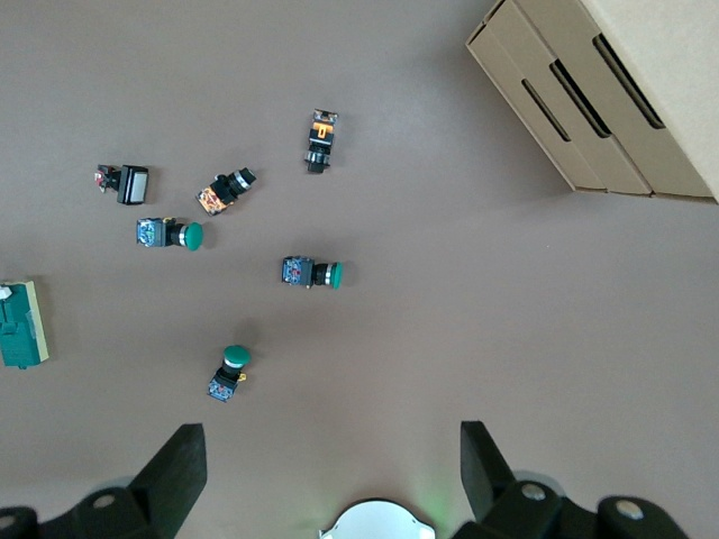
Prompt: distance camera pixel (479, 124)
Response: approximately 56.6 centimetres

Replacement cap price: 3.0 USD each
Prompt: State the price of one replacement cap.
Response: One replacement cap costs 3.0 USD.

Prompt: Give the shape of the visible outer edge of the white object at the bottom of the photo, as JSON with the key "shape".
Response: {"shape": "curved"}

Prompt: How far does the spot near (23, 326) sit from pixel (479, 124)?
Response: approximately 68.2 centimetres

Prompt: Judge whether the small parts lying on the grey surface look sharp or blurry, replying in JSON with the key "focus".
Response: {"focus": "sharp"}

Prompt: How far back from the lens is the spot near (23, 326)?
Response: approximately 60.1 centimetres

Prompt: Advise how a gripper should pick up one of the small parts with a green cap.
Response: Grip it gently across the sides of its body and avoid pressing on the green cap.

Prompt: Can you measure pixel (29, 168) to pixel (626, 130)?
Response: approximately 71.2 centimetres

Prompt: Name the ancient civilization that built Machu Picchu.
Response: Machu Picchu was built by the Inca.

